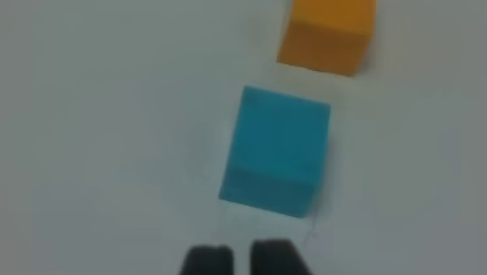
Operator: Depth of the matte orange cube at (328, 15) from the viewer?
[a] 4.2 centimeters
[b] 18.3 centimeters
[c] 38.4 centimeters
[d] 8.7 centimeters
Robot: [c]
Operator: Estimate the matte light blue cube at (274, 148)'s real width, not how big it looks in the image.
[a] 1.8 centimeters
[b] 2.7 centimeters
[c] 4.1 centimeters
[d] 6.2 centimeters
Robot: [c]
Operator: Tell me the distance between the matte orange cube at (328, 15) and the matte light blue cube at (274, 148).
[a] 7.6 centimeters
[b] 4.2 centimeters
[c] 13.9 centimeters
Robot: [a]
